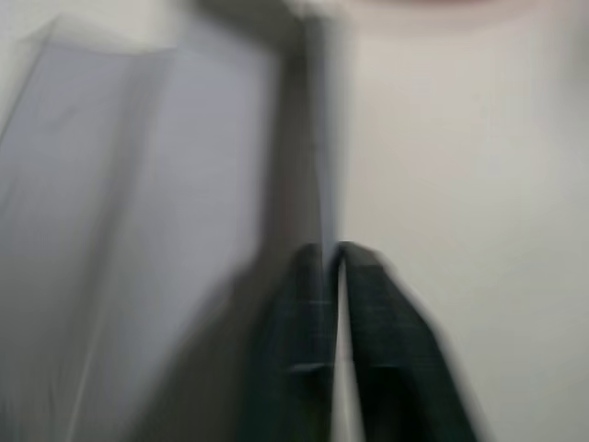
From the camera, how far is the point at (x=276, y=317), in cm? 6.7 centimetres
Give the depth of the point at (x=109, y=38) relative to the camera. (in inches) 5.7 inches
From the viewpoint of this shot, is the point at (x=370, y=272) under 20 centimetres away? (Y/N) Y
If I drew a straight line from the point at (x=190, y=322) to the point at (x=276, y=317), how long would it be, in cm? 3.6 centimetres
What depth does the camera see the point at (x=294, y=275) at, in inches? 3.0 inches
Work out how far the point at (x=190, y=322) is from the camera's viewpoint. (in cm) 9.3 centimetres
